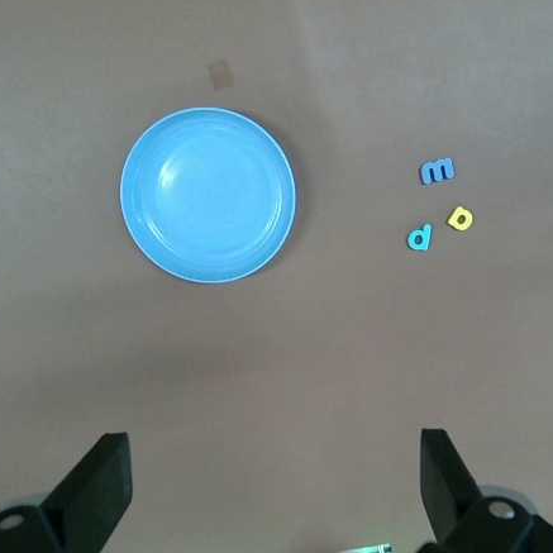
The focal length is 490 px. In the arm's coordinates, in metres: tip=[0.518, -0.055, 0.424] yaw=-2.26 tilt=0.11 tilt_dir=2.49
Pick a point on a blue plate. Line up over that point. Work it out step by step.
Blue plate: pixel (208, 192)
Going straight down, the gripper lands at: (298, 236)
Error right in the picture ≈ -0.102 m
Error up in the picture ≈ 0.055 m
Picture right, in the arm's axes = (cos(yaw), sin(yaw)) = (cos(-2.26), sin(-2.26)) = (-0.636, -0.772)
Picture up, in the arm's axes = (-sin(yaw), cos(yaw)) = (0.772, -0.636)
Move = error right × picture right + error up × picture up = -0.102 × (-0.636, -0.772) + 0.055 × (0.772, -0.636) = (0.107, 0.044) m
Goal = tip + move = (0.518, -0.055) + (0.107, 0.044) = (0.625, -0.011) m
Distance to move = √(0.107² + 0.044²) = 0.116 m
Lined up already (within 0.02 m)? 0.116 ≥ 0.02, so no
